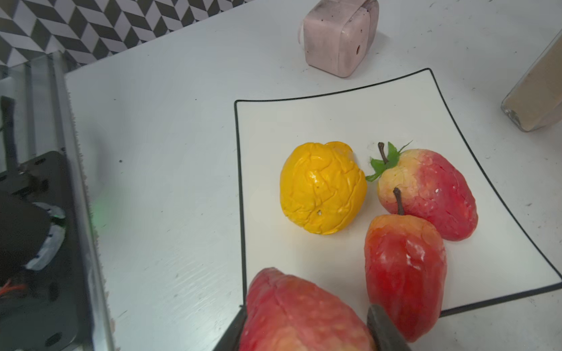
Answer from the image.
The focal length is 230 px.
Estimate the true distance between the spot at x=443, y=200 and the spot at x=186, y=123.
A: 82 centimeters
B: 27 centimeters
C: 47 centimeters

B

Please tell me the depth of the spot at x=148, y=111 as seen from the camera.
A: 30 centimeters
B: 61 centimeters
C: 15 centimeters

A

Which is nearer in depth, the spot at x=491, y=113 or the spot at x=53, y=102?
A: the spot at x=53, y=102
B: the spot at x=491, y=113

B

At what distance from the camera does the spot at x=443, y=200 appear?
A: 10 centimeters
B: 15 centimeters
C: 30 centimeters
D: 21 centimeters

B

